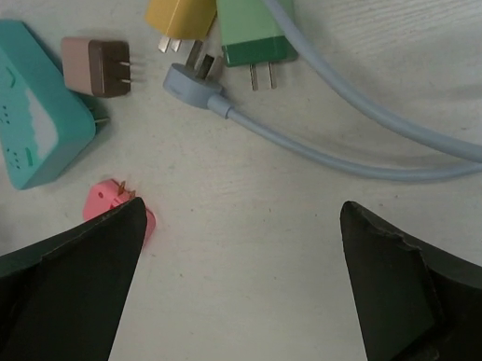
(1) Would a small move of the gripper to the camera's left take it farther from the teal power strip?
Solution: no
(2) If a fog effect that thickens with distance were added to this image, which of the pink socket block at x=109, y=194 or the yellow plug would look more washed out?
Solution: the pink socket block
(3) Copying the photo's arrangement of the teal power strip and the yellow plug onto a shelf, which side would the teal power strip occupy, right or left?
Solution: left
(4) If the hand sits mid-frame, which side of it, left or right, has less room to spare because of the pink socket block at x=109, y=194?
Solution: left
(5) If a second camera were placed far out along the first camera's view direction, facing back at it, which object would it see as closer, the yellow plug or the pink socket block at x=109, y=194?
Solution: the pink socket block
